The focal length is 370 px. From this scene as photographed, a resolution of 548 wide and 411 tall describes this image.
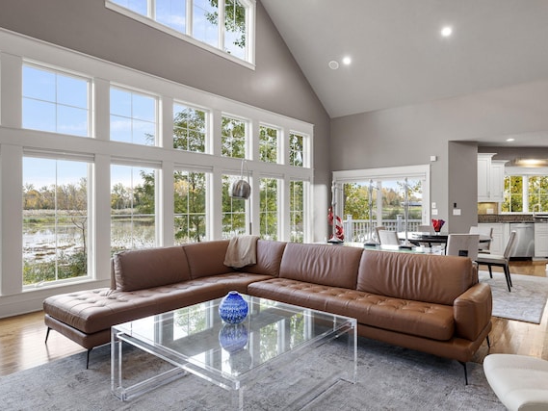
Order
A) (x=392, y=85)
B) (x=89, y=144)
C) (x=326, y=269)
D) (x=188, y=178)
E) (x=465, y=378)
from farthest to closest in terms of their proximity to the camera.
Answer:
(x=392, y=85), (x=188, y=178), (x=89, y=144), (x=326, y=269), (x=465, y=378)

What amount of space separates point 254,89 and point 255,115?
20.1 inches

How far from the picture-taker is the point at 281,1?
7.15m

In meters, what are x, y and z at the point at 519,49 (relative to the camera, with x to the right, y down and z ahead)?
(4.07, -2.59, 6.23)

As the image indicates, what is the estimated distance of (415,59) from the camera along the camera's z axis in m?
7.05

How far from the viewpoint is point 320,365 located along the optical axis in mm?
2883

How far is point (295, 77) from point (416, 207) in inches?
154

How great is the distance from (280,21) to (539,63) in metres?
4.72

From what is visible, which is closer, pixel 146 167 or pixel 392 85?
pixel 146 167

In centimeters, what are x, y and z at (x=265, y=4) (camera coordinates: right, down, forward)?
(-17, -397, 738)

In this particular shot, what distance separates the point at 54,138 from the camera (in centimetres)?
447

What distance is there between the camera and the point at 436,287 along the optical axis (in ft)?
10.6

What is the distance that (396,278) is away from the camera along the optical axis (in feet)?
11.3

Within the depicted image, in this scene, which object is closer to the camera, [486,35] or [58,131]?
[58,131]

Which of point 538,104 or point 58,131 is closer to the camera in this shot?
point 58,131

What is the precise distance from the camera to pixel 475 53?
654cm

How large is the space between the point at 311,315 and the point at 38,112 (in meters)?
3.98

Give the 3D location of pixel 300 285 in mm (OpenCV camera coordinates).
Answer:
(270, 831, 3891)

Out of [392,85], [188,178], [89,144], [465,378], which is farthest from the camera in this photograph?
[392,85]

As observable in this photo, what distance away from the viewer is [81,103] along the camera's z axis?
15.8ft

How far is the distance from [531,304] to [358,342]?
8.86 ft

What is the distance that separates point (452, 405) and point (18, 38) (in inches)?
212

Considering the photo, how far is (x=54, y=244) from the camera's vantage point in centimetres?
461
